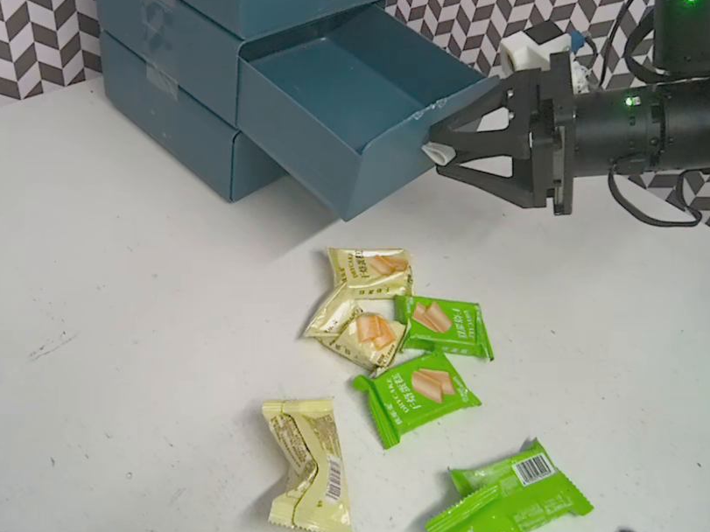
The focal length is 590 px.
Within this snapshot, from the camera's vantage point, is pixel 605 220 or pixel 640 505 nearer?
pixel 640 505

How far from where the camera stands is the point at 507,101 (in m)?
0.427

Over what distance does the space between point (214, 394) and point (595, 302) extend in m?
0.354

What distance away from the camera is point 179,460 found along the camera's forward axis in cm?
37.4

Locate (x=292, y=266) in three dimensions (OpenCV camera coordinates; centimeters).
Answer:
(-5.5, 0.0, 50.8)

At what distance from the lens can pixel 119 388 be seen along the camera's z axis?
1.293 ft

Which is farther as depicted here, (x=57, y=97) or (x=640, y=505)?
(x=57, y=97)

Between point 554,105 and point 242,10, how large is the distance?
229 millimetres

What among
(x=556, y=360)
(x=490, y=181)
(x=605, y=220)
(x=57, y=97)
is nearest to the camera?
(x=490, y=181)

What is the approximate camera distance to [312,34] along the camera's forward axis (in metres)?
0.598

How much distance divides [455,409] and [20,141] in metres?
0.455

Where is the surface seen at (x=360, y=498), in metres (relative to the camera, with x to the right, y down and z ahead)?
(0.000, 0.136, 0.390)

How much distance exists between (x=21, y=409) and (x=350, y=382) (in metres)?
0.225

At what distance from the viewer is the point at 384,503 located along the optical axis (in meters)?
0.392

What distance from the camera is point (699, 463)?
47.6cm

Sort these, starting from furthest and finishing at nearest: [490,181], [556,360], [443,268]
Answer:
[443,268] → [556,360] → [490,181]

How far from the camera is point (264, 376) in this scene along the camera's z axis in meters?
0.429

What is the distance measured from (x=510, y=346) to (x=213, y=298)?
243 millimetres

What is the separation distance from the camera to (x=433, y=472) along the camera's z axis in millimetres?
415

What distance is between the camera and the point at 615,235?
642mm

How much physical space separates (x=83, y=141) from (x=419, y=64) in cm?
33.8

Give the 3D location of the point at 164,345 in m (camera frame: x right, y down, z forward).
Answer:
(-0.141, 0.054, 0.425)
